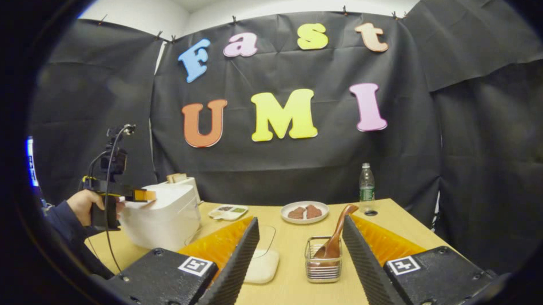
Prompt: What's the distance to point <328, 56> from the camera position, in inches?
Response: 36.5 inches.

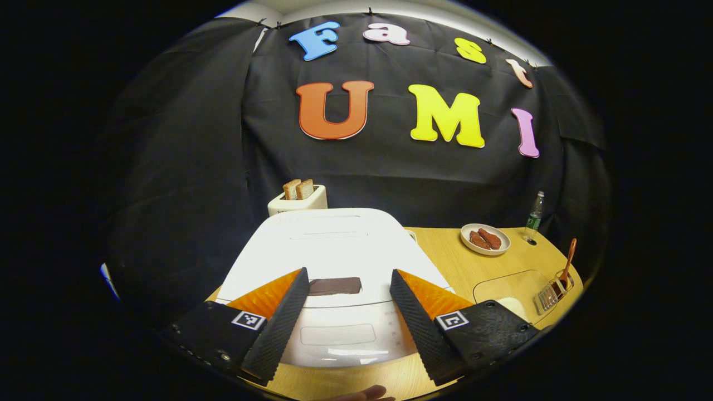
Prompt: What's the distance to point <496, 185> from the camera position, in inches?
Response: 23.7 inches.

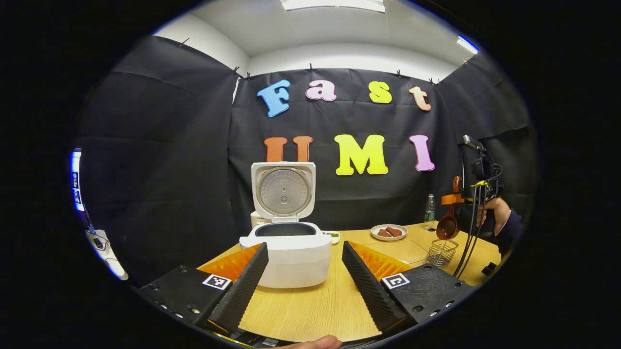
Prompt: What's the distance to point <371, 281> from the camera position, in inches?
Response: 2.7 inches.

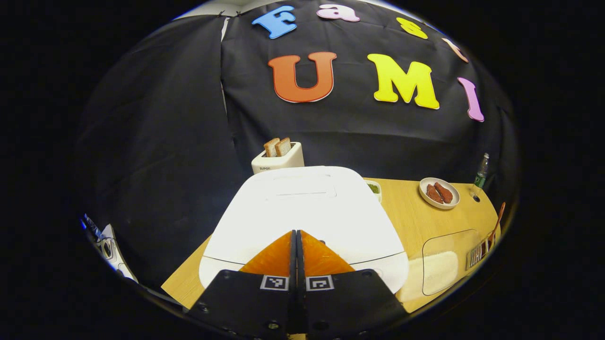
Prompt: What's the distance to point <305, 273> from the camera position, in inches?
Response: 3.1 inches.

